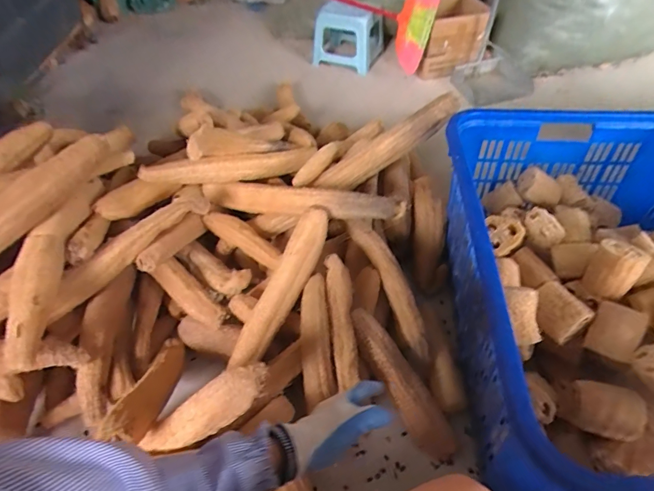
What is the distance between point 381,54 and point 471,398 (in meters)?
1.798

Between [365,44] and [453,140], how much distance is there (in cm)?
114.4

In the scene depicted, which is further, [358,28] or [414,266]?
[358,28]

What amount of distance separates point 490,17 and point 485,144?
3.433 feet

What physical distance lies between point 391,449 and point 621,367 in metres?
0.457

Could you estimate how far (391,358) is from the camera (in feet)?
2.750

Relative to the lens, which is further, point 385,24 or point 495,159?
point 385,24

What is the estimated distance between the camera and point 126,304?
0.998 m

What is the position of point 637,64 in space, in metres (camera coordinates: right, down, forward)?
(1.504, -0.878, 1.994)

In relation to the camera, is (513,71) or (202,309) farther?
(513,71)

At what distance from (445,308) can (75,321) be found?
0.888 meters

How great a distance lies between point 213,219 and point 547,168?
0.860 metres

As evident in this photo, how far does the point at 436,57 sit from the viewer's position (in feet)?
6.102

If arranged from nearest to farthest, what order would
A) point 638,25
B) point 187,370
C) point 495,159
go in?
point 187,370
point 495,159
point 638,25

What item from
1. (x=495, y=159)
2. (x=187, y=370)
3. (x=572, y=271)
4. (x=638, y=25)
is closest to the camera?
(x=572, y=271)

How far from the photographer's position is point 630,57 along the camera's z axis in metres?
1.926

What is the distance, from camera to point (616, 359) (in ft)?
2.375

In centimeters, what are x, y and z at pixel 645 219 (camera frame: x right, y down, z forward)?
(79.7, -6.6, 103.2)

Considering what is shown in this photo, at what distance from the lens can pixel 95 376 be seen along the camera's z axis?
0.832m

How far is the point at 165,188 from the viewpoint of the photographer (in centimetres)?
101.5

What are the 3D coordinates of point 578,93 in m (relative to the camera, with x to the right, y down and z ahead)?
(1.083, -0.657, 1.778)

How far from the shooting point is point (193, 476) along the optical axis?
41.7 cm

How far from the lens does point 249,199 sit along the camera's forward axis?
1.017 metres
